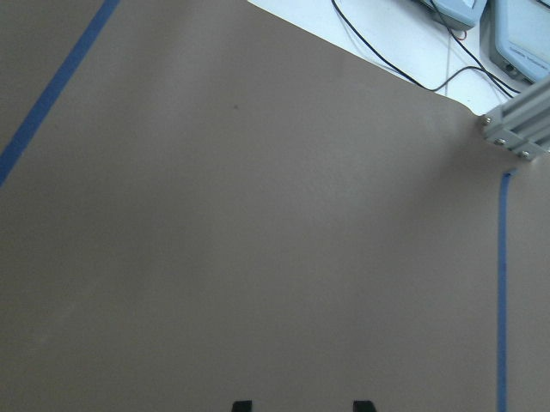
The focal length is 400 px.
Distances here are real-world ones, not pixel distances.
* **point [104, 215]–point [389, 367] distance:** 22.6 centimeters
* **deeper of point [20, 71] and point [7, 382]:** point [20, 71]
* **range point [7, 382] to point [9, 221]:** 9.0 centimeters
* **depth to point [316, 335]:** 28.0 centimeters
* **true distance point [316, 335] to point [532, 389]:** 20.2 centimeters
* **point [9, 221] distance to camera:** 23.6 centimeters
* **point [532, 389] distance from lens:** 33.1 centimeters
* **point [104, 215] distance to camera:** 25.7 centimeters
